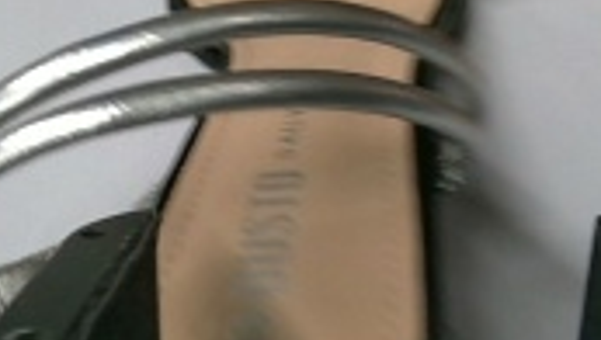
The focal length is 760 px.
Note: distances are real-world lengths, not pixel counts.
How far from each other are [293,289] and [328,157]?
2.7 cm

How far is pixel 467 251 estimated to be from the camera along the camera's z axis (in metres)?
0.168

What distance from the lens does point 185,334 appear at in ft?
0.424

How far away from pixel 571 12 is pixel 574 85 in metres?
0.026

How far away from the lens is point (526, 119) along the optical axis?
0.186 m

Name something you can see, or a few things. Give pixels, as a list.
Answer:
- ankle strap (206, 78)

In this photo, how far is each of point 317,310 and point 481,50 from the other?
4.01 inches

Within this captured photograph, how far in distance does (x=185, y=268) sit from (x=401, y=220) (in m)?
0.041

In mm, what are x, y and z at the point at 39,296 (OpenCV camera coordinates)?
(-27, 13, 76)

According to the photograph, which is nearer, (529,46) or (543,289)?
(543,289)

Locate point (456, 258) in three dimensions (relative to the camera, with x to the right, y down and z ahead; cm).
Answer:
(3.5, 2.0, 16.8)

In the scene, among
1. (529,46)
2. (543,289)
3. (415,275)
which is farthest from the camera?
(529,46)

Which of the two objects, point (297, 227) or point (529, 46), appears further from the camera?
point (529, 46)

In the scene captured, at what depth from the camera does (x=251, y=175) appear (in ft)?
0.481

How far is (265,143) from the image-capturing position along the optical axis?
15.4 cm

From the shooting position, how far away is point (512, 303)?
159 millimetres

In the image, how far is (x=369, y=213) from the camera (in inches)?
5.50

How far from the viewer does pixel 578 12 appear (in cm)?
20.2
